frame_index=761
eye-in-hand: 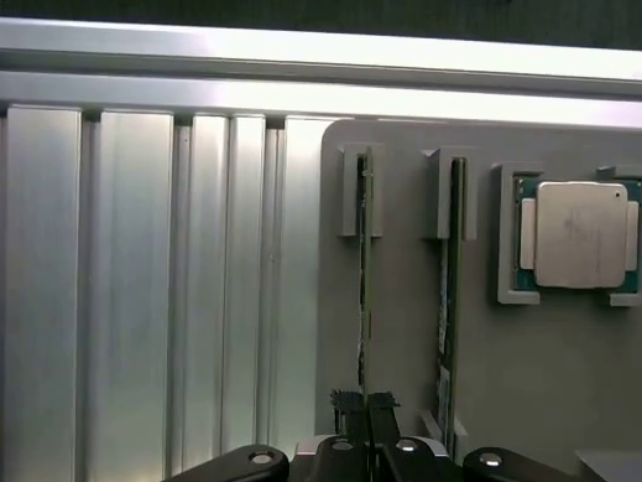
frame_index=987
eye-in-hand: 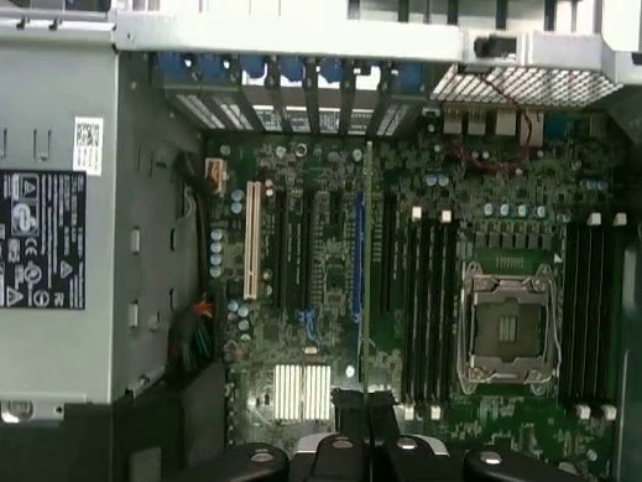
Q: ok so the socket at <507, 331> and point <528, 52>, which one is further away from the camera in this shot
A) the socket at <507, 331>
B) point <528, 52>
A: A
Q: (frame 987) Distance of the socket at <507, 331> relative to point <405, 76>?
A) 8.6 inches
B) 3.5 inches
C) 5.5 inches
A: A
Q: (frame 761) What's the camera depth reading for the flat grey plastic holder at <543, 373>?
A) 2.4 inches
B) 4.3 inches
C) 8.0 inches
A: C
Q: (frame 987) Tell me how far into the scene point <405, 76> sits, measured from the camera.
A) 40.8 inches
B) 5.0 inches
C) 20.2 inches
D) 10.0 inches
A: D
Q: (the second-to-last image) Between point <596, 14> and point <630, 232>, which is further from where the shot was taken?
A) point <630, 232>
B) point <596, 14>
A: B
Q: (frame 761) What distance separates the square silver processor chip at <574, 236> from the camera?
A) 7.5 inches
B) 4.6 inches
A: A
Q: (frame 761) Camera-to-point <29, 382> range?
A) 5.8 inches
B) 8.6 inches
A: B
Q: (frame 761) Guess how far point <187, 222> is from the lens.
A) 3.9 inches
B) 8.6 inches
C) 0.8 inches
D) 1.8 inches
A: B
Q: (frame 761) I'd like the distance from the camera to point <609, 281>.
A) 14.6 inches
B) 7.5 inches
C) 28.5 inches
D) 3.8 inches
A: B
